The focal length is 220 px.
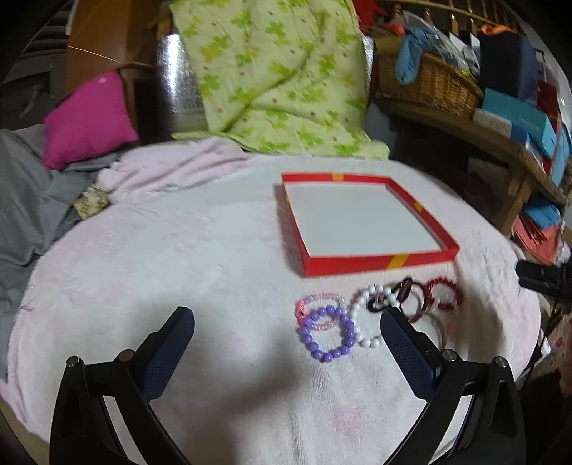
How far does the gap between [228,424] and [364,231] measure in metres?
0.409

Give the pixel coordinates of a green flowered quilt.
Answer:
(282, 72)

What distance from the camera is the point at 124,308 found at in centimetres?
23.7

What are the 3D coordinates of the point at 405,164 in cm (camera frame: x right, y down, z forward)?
(68.2, -45.9, 105.2)

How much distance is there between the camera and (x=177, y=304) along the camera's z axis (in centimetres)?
26.0

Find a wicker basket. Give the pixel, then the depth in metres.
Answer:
[428,84], 0.496 metres

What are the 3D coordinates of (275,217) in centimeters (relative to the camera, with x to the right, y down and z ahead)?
(-2.4, -6.1, 47.9)

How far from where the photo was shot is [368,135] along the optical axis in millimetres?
994

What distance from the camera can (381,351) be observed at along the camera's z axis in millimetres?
215

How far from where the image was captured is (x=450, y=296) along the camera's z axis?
11.18 inches

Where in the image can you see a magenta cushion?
(87,120)

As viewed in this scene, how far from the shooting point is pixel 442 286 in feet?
0.991

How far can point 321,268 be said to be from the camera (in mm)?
300

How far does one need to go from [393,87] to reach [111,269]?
1.098 m

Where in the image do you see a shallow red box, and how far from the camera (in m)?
(378, 263), 0.314 m

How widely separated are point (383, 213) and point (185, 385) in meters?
0.532

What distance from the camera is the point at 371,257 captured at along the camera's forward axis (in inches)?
11.85

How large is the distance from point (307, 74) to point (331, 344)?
40.20 inches

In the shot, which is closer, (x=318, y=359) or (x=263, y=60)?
(x=318, y=359)

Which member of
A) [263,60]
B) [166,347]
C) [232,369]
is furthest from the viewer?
[263,60]

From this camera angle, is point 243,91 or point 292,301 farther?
point 243,91
